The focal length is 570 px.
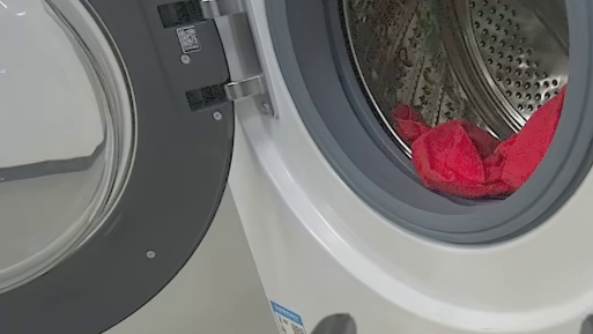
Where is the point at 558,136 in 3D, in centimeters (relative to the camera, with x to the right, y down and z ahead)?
(17.2, -2.4, 36.4)

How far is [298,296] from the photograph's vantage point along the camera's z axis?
2.306 ft

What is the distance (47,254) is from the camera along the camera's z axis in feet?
1.847

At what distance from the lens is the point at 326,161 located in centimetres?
59.1

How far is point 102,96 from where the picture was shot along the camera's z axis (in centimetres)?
55.0

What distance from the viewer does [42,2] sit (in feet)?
1.705

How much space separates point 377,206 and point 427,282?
88 millimetres

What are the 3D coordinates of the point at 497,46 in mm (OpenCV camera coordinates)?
(275, -171, 798)

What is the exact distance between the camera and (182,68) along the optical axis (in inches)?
22.77

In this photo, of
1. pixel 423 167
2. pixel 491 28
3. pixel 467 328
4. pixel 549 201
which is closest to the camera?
pixel 549 201

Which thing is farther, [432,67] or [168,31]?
[432,67]

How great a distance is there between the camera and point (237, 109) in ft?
2.065

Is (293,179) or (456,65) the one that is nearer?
(293,179)

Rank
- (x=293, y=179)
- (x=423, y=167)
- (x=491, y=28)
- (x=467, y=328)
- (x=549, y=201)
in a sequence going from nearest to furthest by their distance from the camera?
(x=549, y=201) → (x=467, y=328) → (x=423, y=167) → (x=293, y=179) → (x=491, y=28)

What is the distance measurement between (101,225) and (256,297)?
542 mm

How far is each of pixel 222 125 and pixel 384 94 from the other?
0.176 metres

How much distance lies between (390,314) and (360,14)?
1.056ft

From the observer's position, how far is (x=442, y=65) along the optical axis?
0.827 m

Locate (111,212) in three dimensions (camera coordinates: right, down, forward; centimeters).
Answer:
(-16.4, 4.5, 57.5)

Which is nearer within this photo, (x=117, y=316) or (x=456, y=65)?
(x=117, y=316)

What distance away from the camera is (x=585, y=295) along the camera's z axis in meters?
0.378

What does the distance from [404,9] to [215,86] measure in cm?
32.2

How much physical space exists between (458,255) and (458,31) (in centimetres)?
46.3
